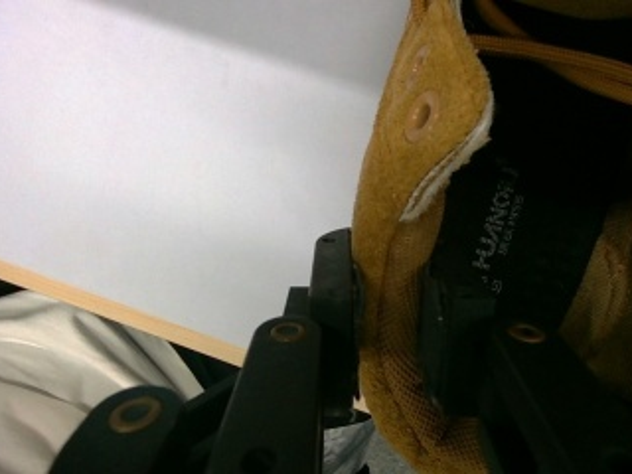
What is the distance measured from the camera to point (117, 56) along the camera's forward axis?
234 mm

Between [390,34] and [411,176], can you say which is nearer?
[411,176]

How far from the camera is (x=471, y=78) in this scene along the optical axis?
0.193 feet

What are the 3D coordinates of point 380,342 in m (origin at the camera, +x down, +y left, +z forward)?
(0.022, -0.013, 0.088)

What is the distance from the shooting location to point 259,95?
8.83 inches

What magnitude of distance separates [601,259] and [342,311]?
0.14 meters

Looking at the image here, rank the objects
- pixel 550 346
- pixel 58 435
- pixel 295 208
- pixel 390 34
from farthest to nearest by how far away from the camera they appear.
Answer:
pixel 58 435 → pixel 295 208 → pixel 390 34 → pixel 550 346

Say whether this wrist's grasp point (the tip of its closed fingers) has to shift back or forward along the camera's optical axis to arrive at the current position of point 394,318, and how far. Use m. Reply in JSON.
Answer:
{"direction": "back", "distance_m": 0.024}

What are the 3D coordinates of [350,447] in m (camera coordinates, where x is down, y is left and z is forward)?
(0.130, -0.022, 0.263)

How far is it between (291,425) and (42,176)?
0.27m

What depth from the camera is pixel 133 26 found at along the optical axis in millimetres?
228

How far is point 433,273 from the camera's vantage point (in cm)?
8.4

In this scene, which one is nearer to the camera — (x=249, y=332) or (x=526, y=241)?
(x=526, y=241)

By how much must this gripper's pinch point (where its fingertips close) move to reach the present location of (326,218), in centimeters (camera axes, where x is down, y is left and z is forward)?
(-1.7, 1.0, 12.2)

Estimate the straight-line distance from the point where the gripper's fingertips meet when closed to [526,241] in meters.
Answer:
0.09

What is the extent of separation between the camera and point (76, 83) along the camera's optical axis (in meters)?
0.24

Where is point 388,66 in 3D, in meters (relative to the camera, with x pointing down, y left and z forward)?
(-0.084, -0.036, 0.208)

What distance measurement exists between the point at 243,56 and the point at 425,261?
0.17 metres

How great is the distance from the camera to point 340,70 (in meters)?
0.21

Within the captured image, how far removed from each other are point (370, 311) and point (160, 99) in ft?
0.65

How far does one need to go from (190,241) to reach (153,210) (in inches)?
1.10

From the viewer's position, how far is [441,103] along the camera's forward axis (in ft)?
0.20

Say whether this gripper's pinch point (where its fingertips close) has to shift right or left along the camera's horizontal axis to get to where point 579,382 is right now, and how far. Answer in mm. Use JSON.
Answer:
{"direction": "right", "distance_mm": 19}

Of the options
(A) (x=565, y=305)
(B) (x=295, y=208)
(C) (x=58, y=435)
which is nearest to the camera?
(A) (x=565, y=305)

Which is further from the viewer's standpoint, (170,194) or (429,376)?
(170,194)

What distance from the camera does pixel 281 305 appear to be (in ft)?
0.83

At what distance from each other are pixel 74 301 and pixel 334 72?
0.701 ft
